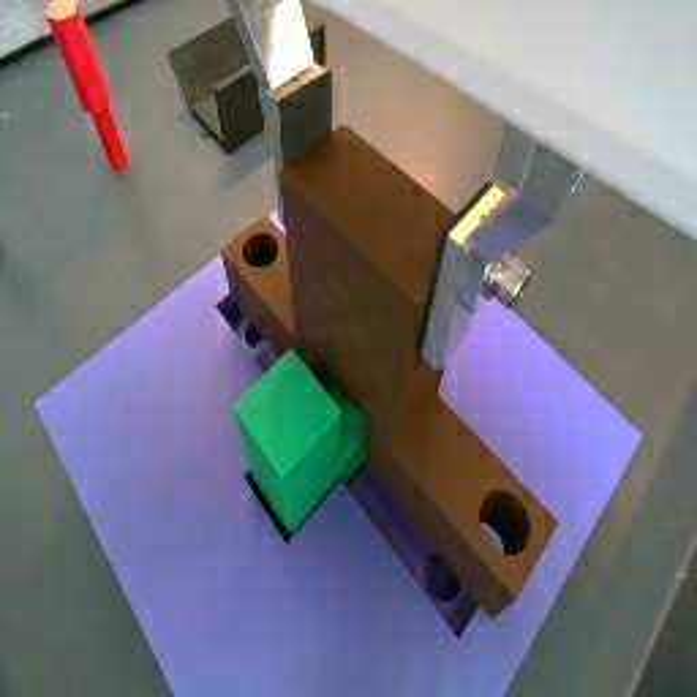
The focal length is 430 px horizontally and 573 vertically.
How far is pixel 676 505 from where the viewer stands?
267mm

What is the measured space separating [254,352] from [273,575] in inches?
4.17

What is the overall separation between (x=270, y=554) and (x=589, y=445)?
16.9 cm

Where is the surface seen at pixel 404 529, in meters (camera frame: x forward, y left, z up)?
(0.224, -0.034, -0.070)

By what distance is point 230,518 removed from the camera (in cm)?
20.1

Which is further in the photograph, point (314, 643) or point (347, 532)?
point (347, 532)

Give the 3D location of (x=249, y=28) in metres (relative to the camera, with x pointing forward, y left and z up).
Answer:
(0.129, 0.028, 0.074)

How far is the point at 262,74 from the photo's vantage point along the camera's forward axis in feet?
0.450

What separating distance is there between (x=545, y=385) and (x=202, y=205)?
0.282 m

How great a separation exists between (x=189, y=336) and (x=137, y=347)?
0.028m

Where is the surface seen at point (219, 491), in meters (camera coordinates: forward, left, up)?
(0.206, 0.059, -0.051)

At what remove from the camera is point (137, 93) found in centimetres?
41.9

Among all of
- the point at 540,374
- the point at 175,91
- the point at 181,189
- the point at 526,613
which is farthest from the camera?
the point at 175,91

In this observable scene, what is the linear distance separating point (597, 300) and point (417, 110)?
215mm

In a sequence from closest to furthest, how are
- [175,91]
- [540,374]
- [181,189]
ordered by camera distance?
[540,374] < [181,189] < [175,91]

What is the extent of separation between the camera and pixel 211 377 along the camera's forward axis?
23.2 centimetres

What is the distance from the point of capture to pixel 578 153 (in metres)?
0.062

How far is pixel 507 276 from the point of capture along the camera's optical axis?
0.109 meters

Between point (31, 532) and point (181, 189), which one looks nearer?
point (31, 532)

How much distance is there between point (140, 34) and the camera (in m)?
0.462

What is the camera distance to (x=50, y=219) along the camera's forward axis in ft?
1.140

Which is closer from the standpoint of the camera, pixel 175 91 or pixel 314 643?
pixel 314 643

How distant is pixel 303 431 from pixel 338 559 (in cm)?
6.2
